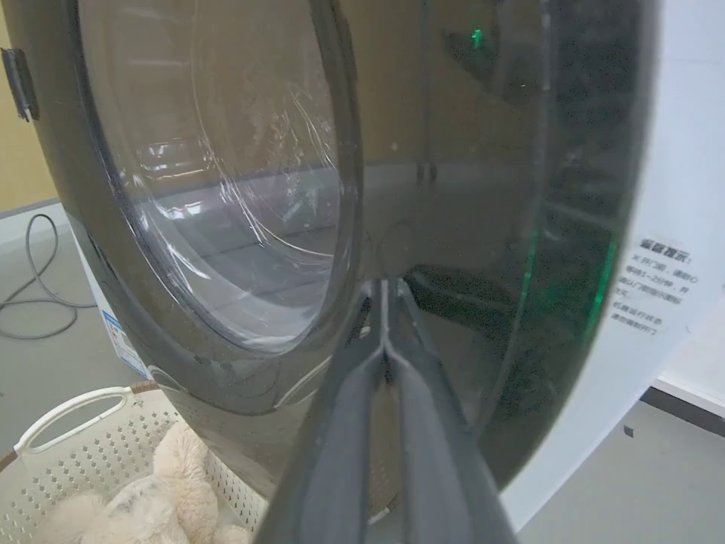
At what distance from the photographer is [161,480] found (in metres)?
0.417

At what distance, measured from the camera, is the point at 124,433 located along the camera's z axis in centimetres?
46.3

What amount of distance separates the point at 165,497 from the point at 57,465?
0.149m

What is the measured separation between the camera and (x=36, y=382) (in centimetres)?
61.6

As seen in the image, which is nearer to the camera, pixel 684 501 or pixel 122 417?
pixel 122 417

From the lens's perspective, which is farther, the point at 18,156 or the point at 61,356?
the point at 18,156

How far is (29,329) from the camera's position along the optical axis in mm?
705

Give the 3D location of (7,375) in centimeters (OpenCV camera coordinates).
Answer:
(-58.9, 17.1, 61.9)

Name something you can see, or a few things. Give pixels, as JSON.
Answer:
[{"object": "door", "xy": [470, 190]}]

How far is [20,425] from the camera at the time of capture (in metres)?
0.555

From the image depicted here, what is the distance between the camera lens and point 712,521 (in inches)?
21.55

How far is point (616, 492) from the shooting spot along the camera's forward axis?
22.74 inches

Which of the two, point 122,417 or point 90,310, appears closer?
point 122,417

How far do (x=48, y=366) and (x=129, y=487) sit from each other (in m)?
0.367

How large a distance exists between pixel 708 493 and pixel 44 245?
1.475 metres

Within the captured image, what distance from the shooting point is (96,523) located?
38.5 centimetres

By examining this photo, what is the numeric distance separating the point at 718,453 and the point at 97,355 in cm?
116.6

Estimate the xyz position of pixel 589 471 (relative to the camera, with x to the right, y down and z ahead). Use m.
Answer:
(0.381, 0.336, 0.602)
